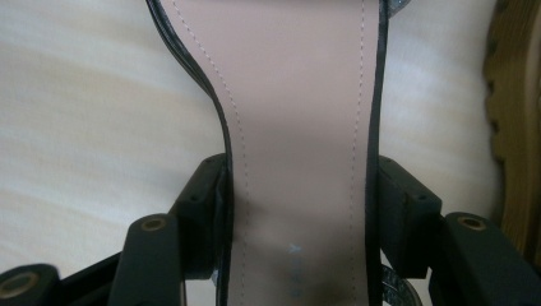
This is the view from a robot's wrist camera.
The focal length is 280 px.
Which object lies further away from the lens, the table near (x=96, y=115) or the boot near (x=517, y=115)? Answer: the table
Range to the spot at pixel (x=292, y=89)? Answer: 79 millimeters
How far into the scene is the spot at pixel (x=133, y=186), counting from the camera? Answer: 159 millimeters
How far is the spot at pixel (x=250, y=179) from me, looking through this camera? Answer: 83 millimeters
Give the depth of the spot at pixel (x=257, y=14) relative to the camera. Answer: 77 millimeters
